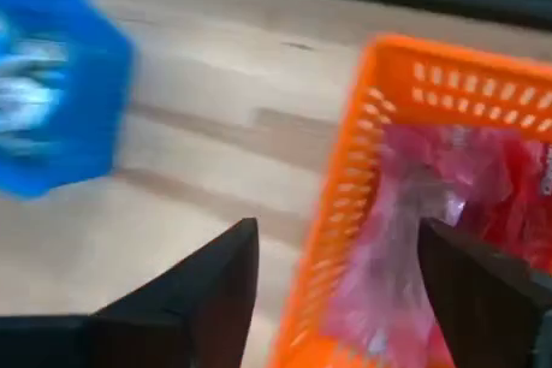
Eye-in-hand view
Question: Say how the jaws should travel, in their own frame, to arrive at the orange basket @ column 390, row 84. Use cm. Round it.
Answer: right 3 cm, then up 3 cm, then forward 8 cm

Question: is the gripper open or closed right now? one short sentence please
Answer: the gripper is open.

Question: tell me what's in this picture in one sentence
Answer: a blurry view past dark gripper fingers of an orange plastic basket with crinkly pink and red wrapping-like stuff in it, and part of a blue container at the upper left, on a pale wood-look surface.

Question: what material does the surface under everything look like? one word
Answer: wood

